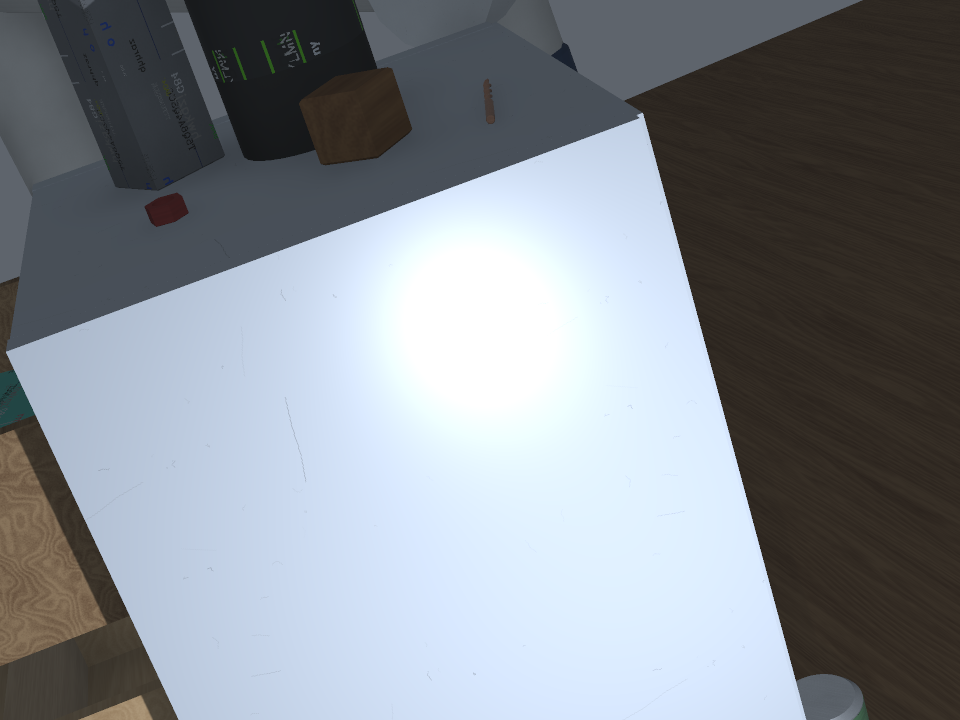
camera range to the cube at pixel (356, 116) ... 685 mm
lens-to-nut at pixel (166, 209) distance ... 696 mm
range to point (281, 582) ... 663 mm
the nut at pixel (166, 209) ↔ the cube at pixel (356, 116) distance ... 94 mm
point (278, 370) / point (749, 554) distance ... 233 mm
point (278, 370) z distance from camera ... 630 mm
point (842, 671) observed depth ... 2537 mm
